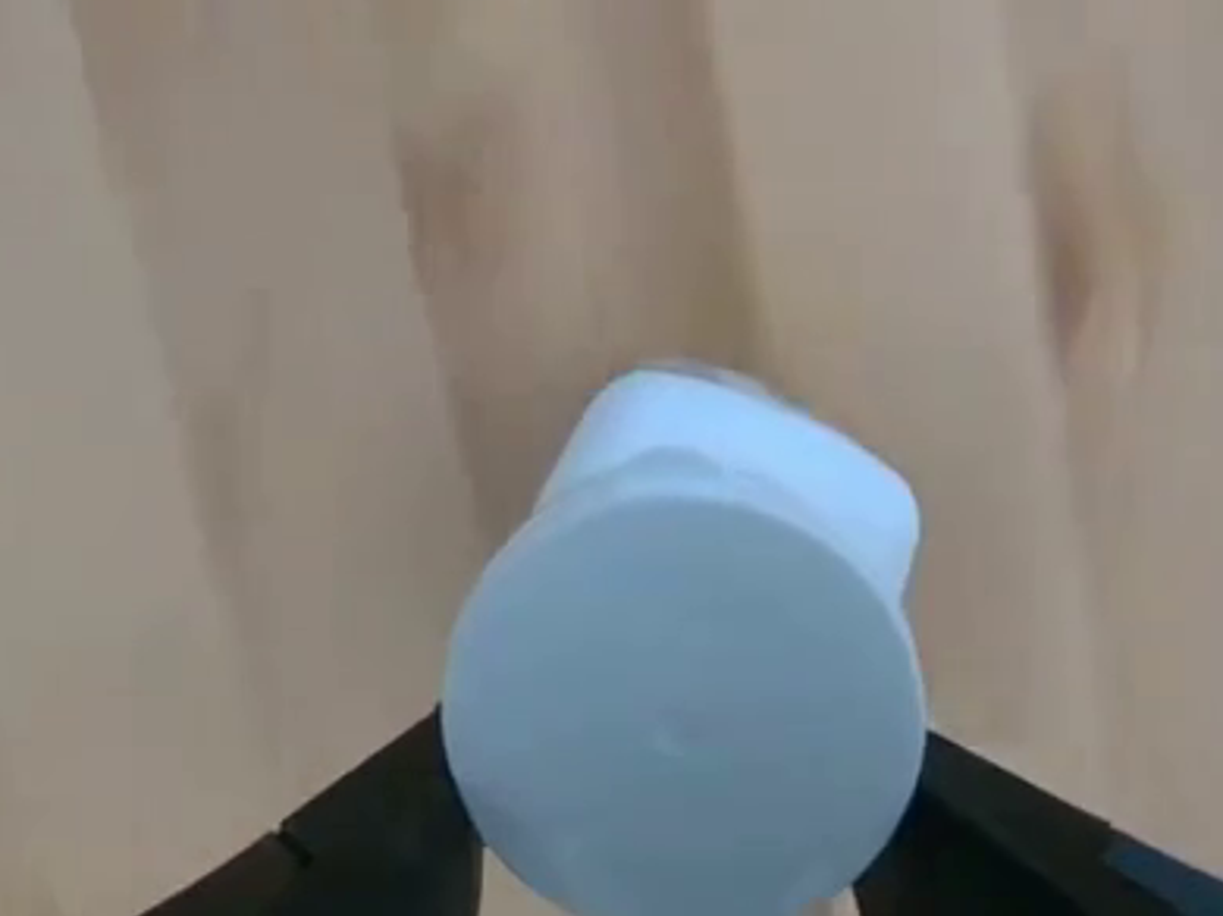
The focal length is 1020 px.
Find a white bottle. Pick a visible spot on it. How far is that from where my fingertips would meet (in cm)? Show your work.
Where the fingertips would meet: at (676, 742), depth ≈ 10.9 cm
White bottle: at (685, 688), depth ≈ 7.9 cm
Ahead = object depth - fingertip depth = 7.9 - 10.9 = -3.0 cm
Right of the fingertips ≈ -0.2 cm
Down from the fingertips ≈ -0.9 cm
Distance = √(ahead² + right² + down²) = √((-3.0)² + (-0.2)² + (-0.9)²) = 3.1 cm
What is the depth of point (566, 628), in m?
0.08
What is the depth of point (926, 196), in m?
0.15
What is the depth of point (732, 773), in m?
0.08
